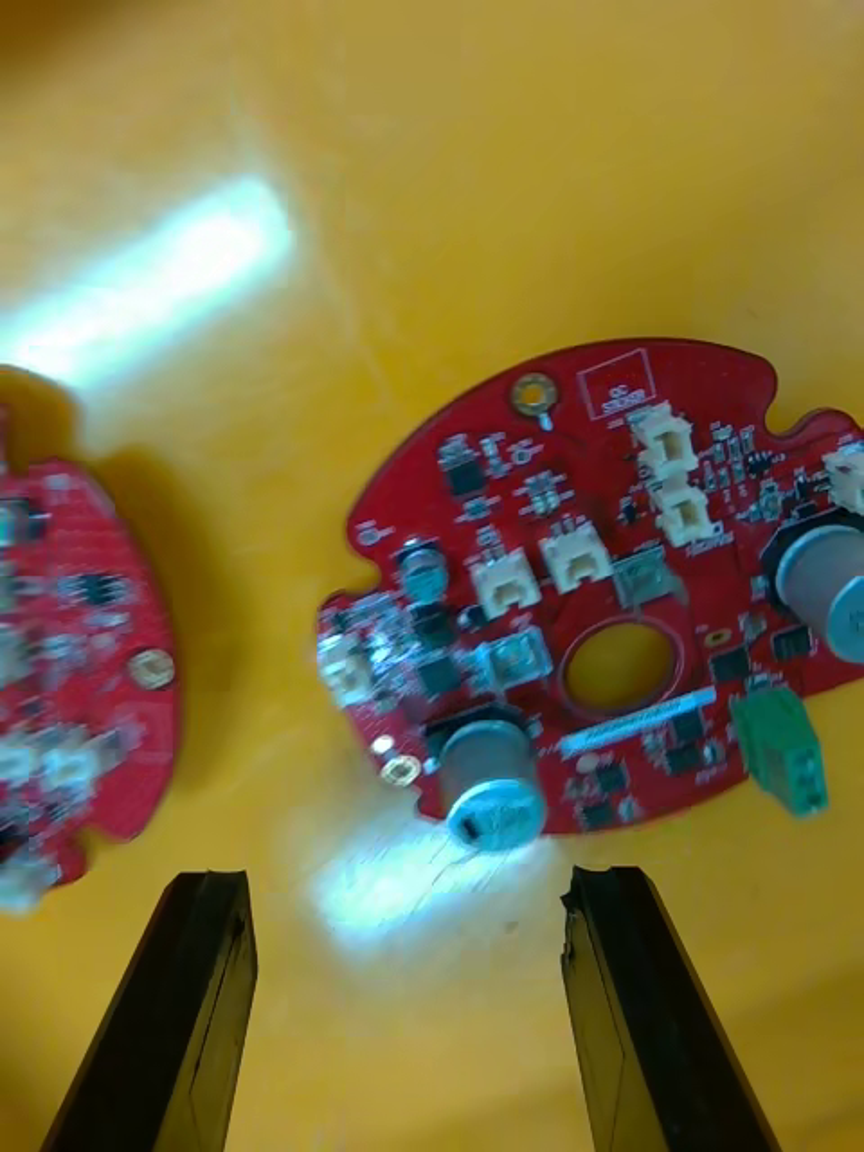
### Which edge of the image, right or left, should be trimmed inward to remove the silver cylinder seen at column 490, row 785 while keeping the green connector?
left

### Suppose the green connector stays put and the silver cylinder seen at column 490, row 785 gets nudged away from it. Seen from the camera, does the silver cylinder seen at column 490, row 785 slide left or right?
left

